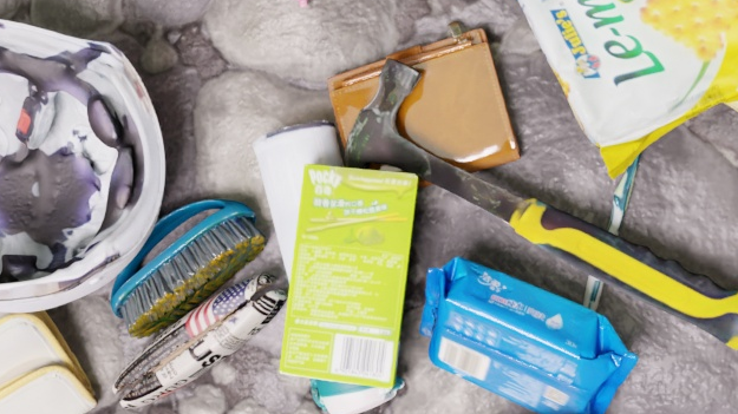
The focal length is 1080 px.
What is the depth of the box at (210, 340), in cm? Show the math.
Edges: (118, 397), (282, 284)
Actual size across the view ≈ 15.9 cm
Apparent size = √((282 − 118)² + (397 − 284)²) = 199 px
Distance from the camera = focal length × actual size ÷ apparent size = 1080 × 15.9 ÷ 199 = 86.3 cm
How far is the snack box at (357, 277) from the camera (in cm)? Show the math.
Edges: (361, 168), (335, 381)
Actual size across the view ≈ 15.7 cm
Apparent size = √((361 − 335)² + (381 − 168)²) = 215 px
Distance from the camera = focal length × actual size ÷ apparent size = 1080 × 15.7 ÷ 215 = 78.9 cm
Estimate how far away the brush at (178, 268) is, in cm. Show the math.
Edges: (114, 314), (249, 208)
Actual size across the view ≈ 14.0 cm
Apparent size = √((249 − 114)² + (314 − 208)²) = 172 px
Distance from the camera = focal length × actual size ÷ apparent size = 1080 × 14.0 ÷ 172 = 87.9 cm
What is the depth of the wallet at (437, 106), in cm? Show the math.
Edges: (329, 96), (504, 96)
Actual size across the view ≈ 13.5 cm
Apparent size = 504 − 329 = 175 px
Distance from the camera = focal length × actual size ÷ apparent size = 1080 × 13.5 ÷ 175 = 83.3 cm
